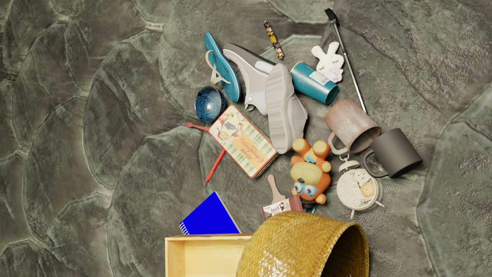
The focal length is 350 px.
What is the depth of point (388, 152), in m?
0.762
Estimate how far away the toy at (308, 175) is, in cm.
88.8
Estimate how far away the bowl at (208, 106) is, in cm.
110.7
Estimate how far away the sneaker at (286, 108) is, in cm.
94.3
